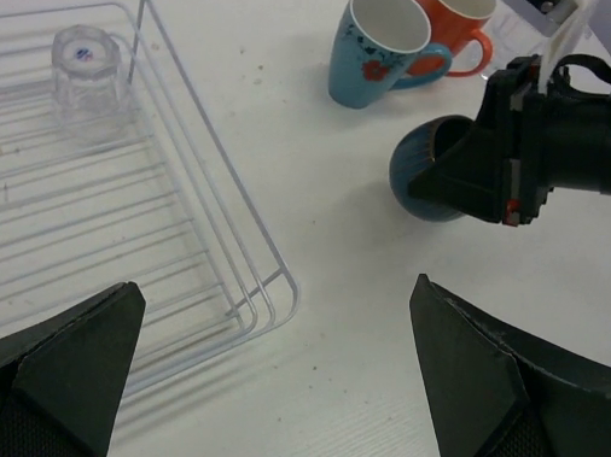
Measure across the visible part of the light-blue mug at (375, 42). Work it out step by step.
True span ≈ 9.8 cm
Endpoints: (331, 59), (429, 22)
Apparent span = sqrt((429 - 331)^2 + (59 - 22)^2) = 105 px
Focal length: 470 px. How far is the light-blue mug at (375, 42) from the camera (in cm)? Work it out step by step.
Distance = focal length * true span / apparent span = 470 * 9.8 / 105 = 43.9 cm
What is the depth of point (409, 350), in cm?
42.3
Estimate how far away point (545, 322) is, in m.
0.474
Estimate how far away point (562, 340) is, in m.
0.471
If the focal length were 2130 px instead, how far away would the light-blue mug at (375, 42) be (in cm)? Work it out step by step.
Distance = focal length * true span / apparent span = 2130 * 9.8 / 105 = 198.8 cm
